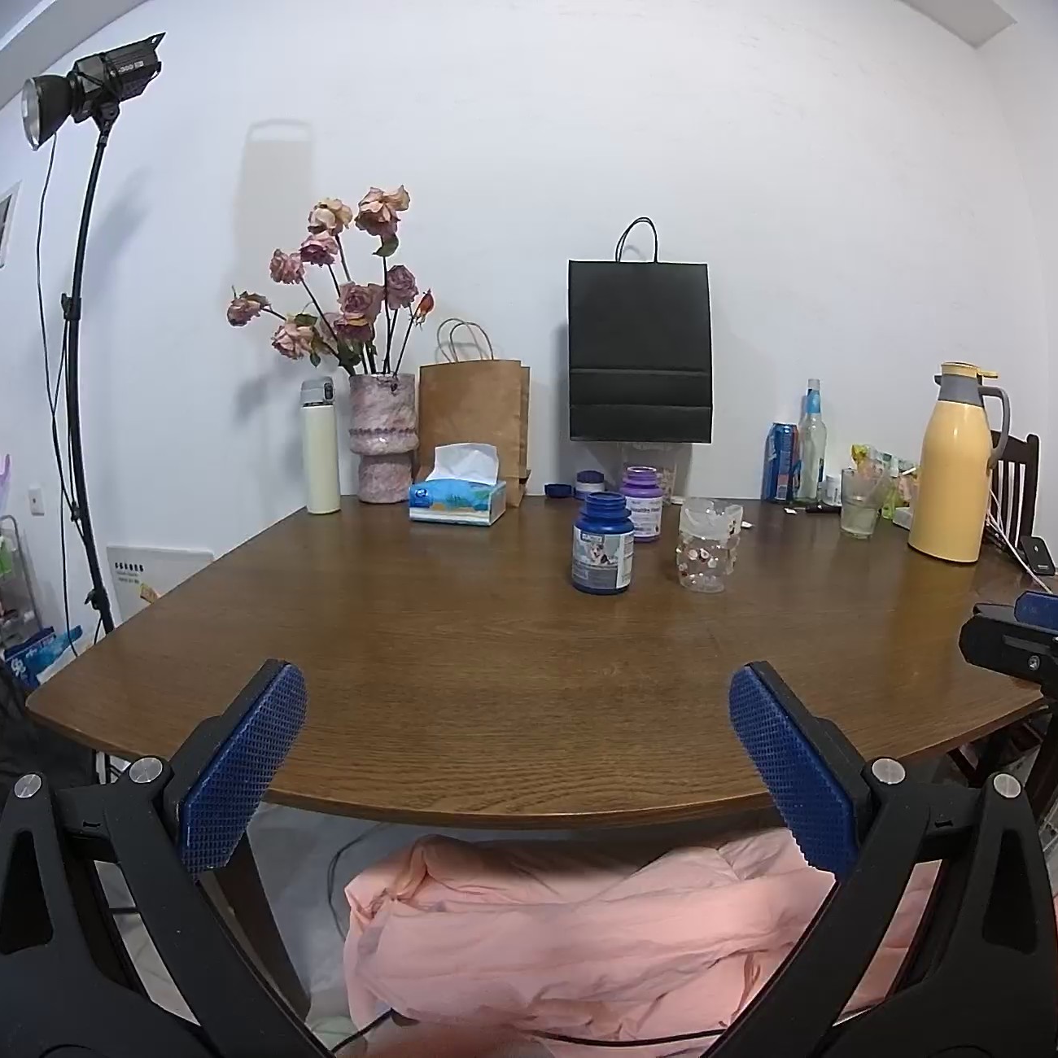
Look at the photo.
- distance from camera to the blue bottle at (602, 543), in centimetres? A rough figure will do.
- Roughly 49 cm
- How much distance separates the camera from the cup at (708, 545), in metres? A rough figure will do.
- Roughly 0.49 m
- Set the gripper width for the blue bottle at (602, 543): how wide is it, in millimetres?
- Roughly 62 mm
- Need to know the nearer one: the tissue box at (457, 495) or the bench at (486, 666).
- The bench
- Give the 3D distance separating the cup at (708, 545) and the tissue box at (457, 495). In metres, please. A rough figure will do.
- Roughly 0.39 m
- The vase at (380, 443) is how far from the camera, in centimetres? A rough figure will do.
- Roughly 86 cm
